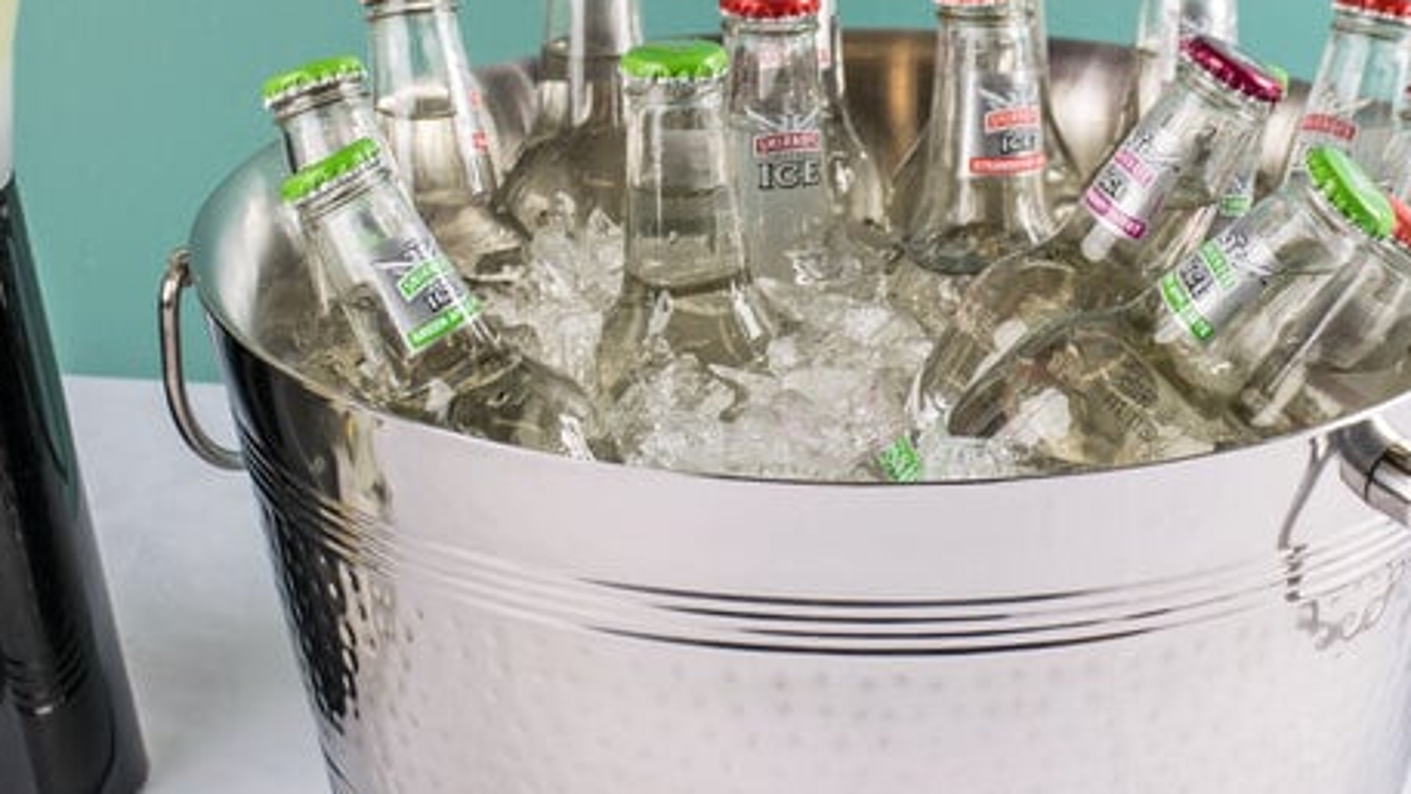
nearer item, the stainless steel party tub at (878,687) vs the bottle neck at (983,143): stainless steel party tub
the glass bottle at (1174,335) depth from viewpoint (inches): 36.6
